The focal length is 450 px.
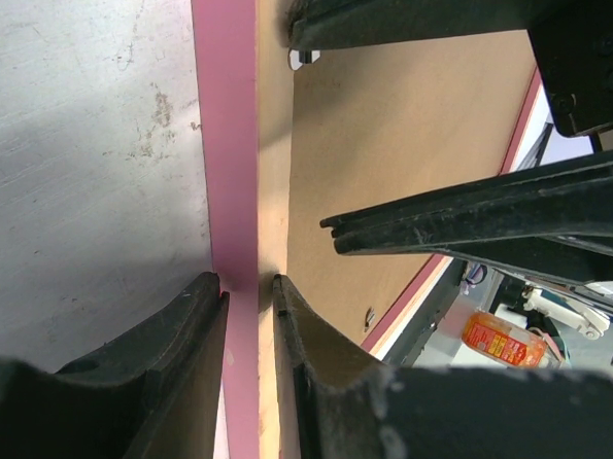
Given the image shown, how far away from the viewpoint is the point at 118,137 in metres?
0.100

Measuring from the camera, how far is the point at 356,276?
23.8 centimetres

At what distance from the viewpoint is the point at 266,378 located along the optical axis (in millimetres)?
168

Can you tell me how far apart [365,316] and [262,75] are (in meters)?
0.203

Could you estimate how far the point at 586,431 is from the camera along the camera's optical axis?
0.032 meters

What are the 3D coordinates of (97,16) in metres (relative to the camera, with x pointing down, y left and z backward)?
(-0.043, 0.042, -0.085)

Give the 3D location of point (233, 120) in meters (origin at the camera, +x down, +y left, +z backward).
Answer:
(-0.028, 0.019, -0.112)

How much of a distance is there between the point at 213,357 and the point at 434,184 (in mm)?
223

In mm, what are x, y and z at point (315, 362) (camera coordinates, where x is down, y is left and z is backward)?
(23, -1, -77)

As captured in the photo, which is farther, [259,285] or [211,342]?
[259,285]

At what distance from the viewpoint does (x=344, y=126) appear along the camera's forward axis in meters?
0.168

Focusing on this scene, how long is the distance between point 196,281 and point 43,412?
93 millimetres

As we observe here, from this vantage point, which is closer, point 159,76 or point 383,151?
point 159,76

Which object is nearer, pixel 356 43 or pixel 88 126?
pixel 88 126

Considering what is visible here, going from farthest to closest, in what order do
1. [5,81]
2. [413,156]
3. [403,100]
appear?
[413,156] > [403,100] > [5,81]

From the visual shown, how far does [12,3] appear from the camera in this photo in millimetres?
72

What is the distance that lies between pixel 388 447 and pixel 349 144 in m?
0.154

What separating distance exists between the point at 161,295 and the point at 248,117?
0.062m

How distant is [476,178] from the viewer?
418mm

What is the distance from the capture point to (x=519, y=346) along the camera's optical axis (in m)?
0.969

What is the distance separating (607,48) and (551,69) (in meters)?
0.014

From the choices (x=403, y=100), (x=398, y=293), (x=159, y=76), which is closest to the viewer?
(x=159, y=76)

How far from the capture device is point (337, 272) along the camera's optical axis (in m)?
0.214
